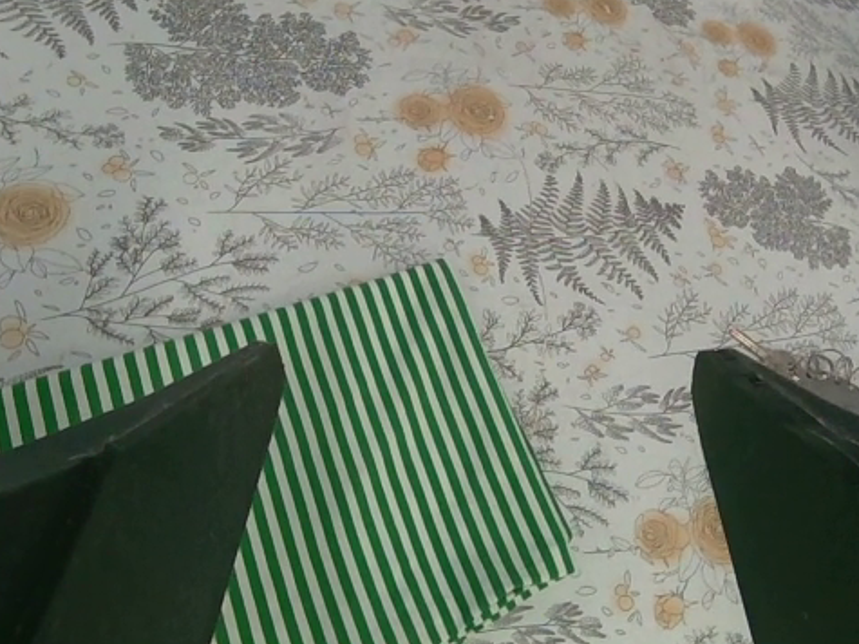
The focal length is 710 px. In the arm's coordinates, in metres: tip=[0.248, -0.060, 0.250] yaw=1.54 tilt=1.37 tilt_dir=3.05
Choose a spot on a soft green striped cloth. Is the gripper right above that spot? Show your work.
Soft green striped cloth: pixel (407, 520)
Where the gripper would land: (359, 526)
Offset right in the picture ≈ 0.024 m
Offset up in the picture ≈ 0.005 m
Picture right, in the arm's axes = (cos(yaw), sin(yaw)) = (cos(1.54), sin(1.54)) = (0.031, 1.000)
Picture up, in the arm's axes = (-sin(yaw), cos(yaw)) = (-1.000, 0.031)
Move = offset right × picture right + offset up × picture up = 0.024 × (0.031, 1.000) + 0.005 × (-1.000, 0.031) = (-0.004, 0.024) m
New position = tip + move = (0.248, -0.060) + (-0.004, 0.024) = (0.244, -0.036) m
Length of the move = √((-0.004)² + 0.024²) = 0.024 m
Lined up (within 0.02 m)? 0.024 ≥ 0.02, so no
